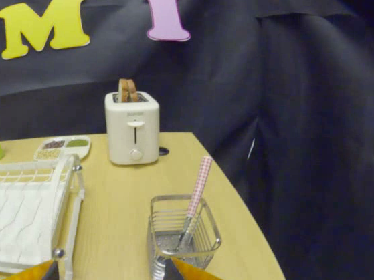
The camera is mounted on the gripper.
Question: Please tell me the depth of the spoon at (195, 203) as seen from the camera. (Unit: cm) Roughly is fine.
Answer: 24

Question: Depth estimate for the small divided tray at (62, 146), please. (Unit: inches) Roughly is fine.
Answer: 21

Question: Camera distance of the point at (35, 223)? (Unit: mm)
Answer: 260

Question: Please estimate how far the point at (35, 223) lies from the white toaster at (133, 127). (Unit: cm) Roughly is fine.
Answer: 30

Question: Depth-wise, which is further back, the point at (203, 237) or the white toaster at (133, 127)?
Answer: white toaster at (133, 127)

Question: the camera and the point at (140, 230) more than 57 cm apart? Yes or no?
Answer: no

